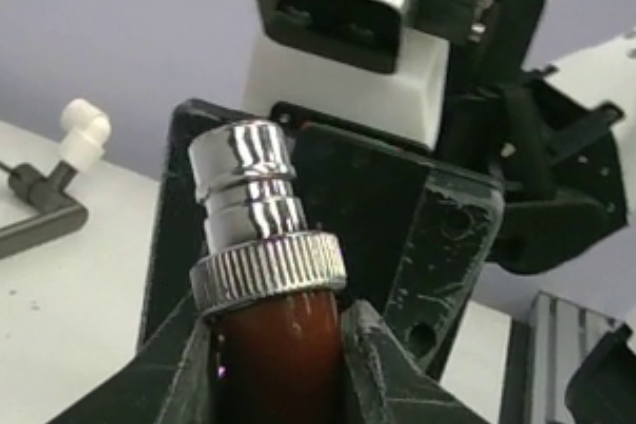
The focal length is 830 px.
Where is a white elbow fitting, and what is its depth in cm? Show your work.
Pixel: (85, 125)
Endpoints: (82, 172), (87, 102)
Size in the image = √((87 − 82)² + (172 − 102)²) = 70 px
Physical size ≈ 6.5 cm
Depth = focal length × physical size ÷ size in the image = 830 × 6.5 ÷ 70 = 77.1 cm
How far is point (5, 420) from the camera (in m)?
0.533
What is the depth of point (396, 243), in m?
0.230
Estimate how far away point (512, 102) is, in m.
0.315
